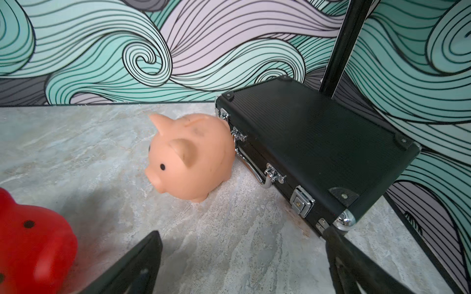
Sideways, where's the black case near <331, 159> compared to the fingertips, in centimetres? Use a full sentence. The left/right displacement of the black case near <331, 159> relative to the tool tip is 13.0 centimetres to the right.
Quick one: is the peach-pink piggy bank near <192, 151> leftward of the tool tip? yes
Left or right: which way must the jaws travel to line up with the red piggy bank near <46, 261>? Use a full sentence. Relative to the gripper, the red piggy bank near <46, 261> is on the left.
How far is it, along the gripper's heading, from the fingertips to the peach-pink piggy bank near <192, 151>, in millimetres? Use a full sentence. Along the tool axis, the peach-pink piggy bank near <192, 151> sits beyond the tool tip by 105 millimetres.
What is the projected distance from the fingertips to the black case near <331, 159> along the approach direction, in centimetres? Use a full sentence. Along the gripper's pointing direction, the black case near <331, 159> lies ahead of the fingertips by 14.2 centimetres.
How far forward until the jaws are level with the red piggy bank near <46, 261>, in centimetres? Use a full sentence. The along-axis distance from the fingertips to the red piggy bank near <46, 261> works out to 2.0 centimetres.
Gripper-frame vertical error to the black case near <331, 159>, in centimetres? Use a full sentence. For the arm to point straight at the black case near <331, 159>, its up/down shift in the gripper's own frame is 3.5 centimetres down.
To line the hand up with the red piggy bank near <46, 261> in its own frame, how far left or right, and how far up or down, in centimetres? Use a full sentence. Aligning the claw with the red piggy bank near <46, 261> in the end effector's frame takes 16.3 centimetres to the left and 5.6 centimetres down.
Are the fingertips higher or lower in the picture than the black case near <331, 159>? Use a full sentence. In the picture, the fingertips appear lower than the black case near <331, 159>.
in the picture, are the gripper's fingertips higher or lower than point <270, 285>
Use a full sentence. The gripper's fingertips are higher in the picture.
